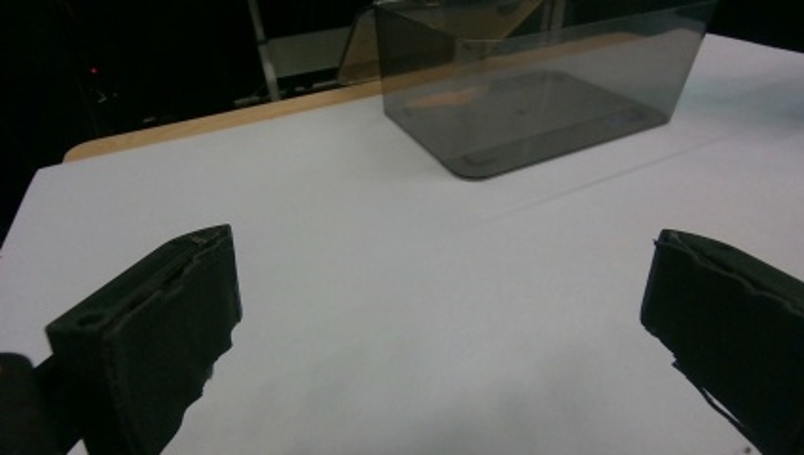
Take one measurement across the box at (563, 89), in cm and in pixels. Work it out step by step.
True span ≈ 25.3 cm
Endpoints: (383, 89), (681, 89)
Apparent span = 681 - 383 = 298 px
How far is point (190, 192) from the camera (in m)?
0.312
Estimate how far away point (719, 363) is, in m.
0.073
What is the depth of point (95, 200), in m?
0.310
